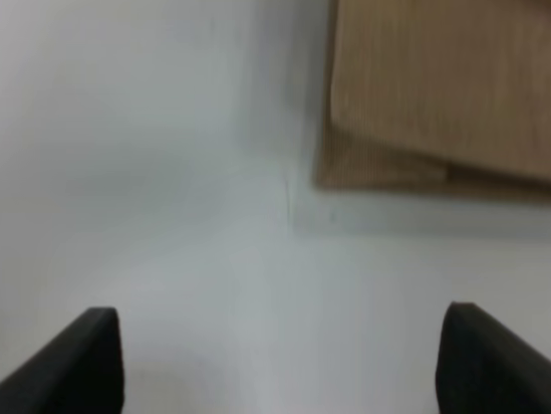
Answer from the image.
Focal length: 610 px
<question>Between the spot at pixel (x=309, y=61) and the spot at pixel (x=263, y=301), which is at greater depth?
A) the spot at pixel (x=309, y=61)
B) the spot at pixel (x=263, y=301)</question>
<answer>A) the spot at pixel (x=309, y=61)</answer>
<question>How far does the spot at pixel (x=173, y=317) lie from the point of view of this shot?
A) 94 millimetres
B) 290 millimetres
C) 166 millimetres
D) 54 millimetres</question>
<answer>B) 290 millimetres</answer>
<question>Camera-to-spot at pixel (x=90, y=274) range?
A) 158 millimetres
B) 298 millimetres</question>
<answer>B) 298 millimetres</answer>
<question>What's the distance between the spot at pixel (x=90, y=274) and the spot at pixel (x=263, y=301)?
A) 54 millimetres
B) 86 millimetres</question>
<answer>B) 86 millimetres</answer>
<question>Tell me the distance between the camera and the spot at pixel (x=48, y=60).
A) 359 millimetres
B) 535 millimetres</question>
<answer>A) 359 millimetres</answer>
